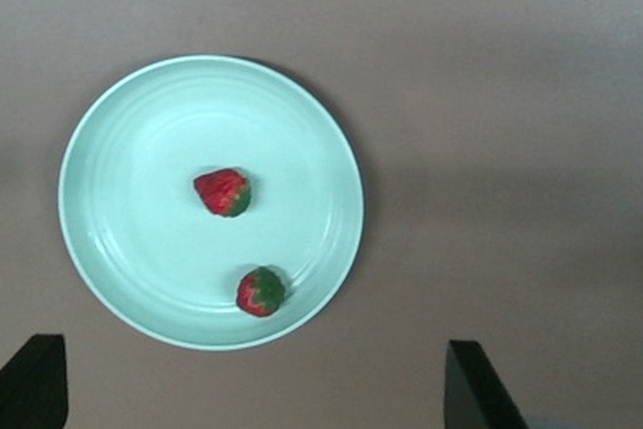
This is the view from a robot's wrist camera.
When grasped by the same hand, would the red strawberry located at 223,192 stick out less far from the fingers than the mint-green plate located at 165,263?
yes
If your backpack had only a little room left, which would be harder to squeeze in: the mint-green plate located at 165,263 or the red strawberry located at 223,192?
the mint-green plate
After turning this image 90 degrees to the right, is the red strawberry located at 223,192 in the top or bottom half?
top
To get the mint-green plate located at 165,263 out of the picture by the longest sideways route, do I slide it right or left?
right
